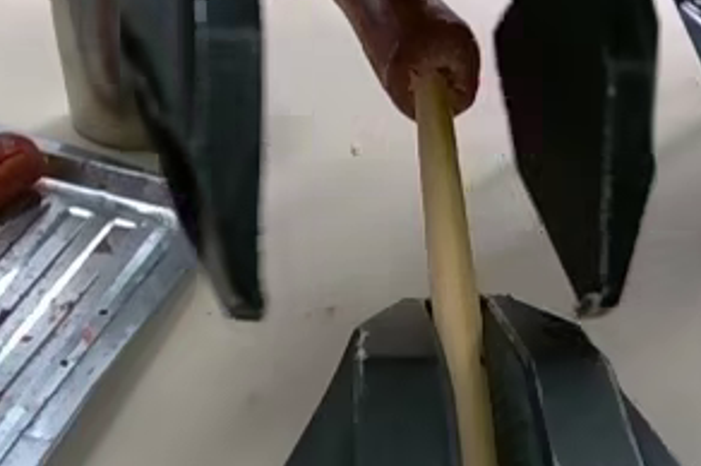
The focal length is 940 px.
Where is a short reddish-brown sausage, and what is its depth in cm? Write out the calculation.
Location: (414, 39)
Edge pixels: (365, 54), (446, 7)
Apparent size = √((446 − 365)² + (54 − 7)²) = 94 px
True size ≈ 1.6 cm
Depth = focal length × true size / apparent size = 940 × 1.6 / 94 = 16.0 cm
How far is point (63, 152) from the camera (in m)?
0.272
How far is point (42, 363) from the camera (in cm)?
20.6
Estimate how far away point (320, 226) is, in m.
0.262
